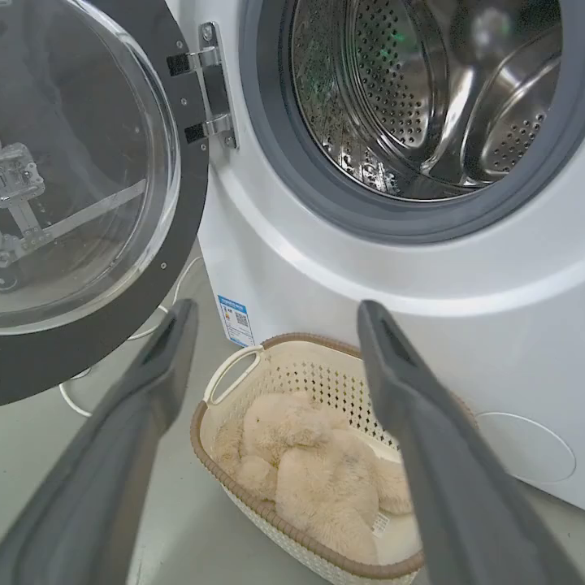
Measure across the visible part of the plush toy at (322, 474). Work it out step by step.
True span ≈ 19.6 cm
Endpoints: (245, 413), (375, 515)
Span in the image = √((375 − 245)² + (515 − 413)²) = 165 px
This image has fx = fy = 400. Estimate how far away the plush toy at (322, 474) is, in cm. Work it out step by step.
Depth = focal length × true span ÷ span in the image = 400 × 19.6 ÷ 165 = 47.5 cm
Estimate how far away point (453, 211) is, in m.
0.381
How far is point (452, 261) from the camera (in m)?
0.405
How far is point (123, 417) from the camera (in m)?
0.080
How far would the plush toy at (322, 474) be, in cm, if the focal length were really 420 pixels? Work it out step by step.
Depth = focal length × true span ÷ span in the image = 420 × 19.6 ÷ 165 = 49.9 cm
